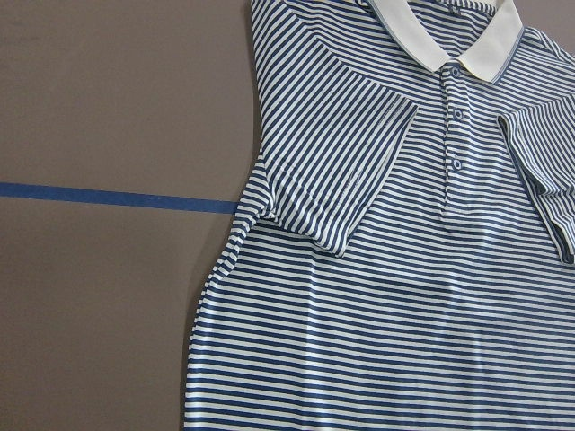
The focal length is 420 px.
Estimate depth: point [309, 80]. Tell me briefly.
Estimated at 36.7 cm.

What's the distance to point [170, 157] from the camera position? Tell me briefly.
32.0 cm, roughly.

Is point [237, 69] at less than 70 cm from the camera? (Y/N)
Y.

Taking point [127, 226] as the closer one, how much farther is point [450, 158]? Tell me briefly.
My estimate is 8.6 cm.

